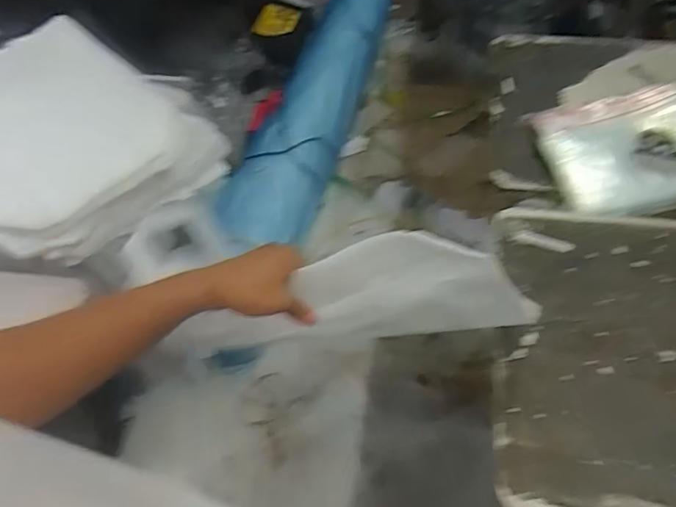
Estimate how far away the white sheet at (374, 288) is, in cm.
54.0
